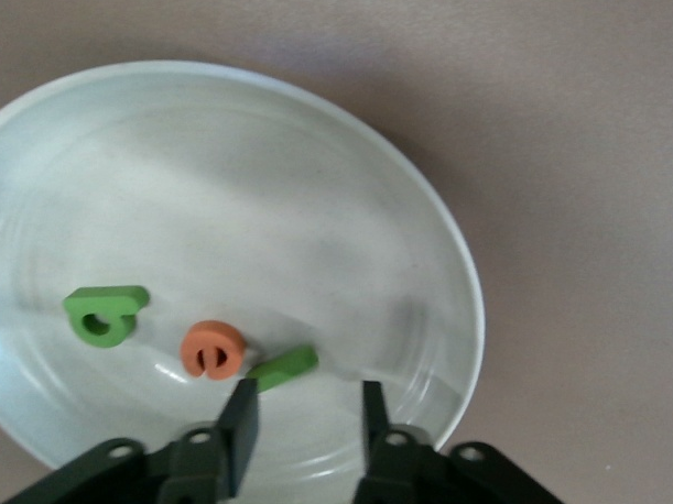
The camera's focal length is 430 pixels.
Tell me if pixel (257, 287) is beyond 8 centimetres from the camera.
Yes
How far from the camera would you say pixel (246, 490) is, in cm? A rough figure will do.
Approx. 20 centimetres
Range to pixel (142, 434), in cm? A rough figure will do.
Approx. 20 centimetres
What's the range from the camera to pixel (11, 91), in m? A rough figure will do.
Approx. 0.15 metres
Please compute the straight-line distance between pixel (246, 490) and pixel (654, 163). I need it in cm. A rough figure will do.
Approx. 22 centimetres
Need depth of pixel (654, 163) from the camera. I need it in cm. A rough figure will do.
Approx. 15 centimetres
